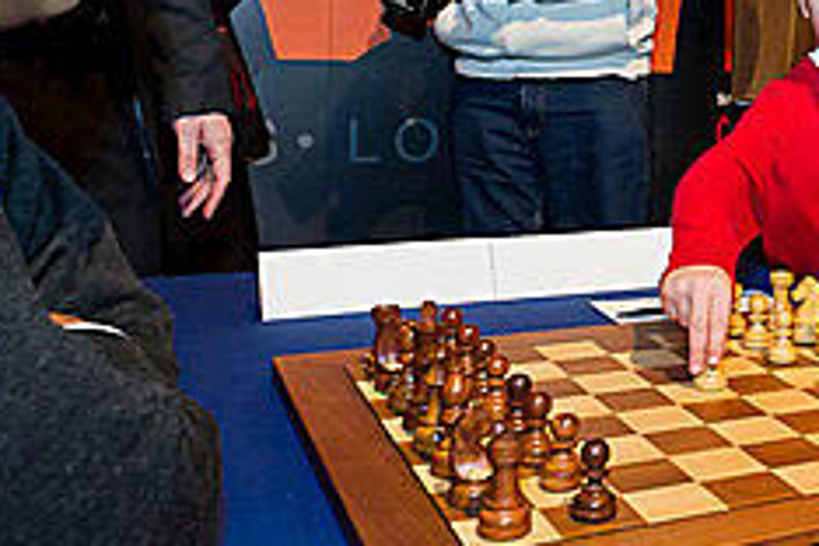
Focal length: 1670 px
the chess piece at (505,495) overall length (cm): 6.0
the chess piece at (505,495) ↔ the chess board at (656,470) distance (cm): 11.8
